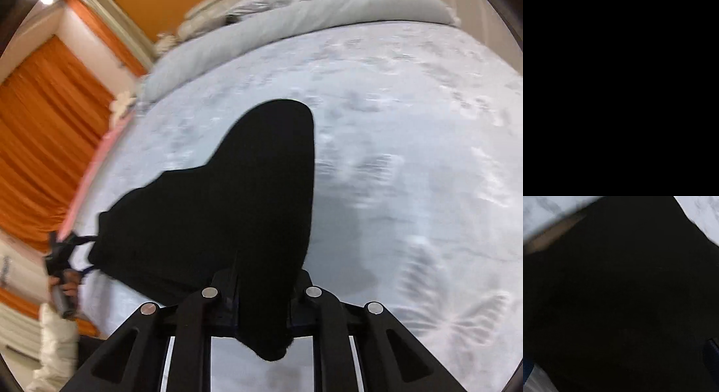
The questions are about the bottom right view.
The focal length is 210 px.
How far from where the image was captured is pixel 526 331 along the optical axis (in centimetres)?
11.3

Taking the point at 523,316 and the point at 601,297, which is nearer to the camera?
the point at 523,316

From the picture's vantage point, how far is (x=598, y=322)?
0.136 metres

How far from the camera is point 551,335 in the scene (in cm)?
12.0

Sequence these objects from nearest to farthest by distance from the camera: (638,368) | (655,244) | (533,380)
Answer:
1. (533,380)
2. (638,368)
3. (655,244)

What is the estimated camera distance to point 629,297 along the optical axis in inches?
5.81

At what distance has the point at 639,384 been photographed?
0.445 ft

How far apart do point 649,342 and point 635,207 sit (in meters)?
0.113

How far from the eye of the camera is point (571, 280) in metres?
0.131

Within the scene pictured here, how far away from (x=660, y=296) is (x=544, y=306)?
86 mm

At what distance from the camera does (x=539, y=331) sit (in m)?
0.118

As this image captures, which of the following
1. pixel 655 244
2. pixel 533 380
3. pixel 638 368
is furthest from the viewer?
pixel 655 244

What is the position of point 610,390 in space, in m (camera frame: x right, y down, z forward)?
(-0.007, 0.065, 0.128)

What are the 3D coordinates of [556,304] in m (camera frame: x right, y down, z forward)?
(-0.040, 0.007, 0.125)

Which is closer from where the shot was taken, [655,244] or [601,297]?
[601,297]

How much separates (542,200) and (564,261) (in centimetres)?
5.5

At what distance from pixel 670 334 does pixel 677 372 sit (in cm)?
3.0

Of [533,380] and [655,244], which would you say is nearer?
[533,380]

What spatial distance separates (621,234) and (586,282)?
49mm

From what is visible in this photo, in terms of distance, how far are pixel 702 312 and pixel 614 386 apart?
0.099m

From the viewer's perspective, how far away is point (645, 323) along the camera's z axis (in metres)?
0.150

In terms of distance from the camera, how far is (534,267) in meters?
0.122

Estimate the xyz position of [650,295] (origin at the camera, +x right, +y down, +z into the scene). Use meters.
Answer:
(0.022, 0.001, 0.155)
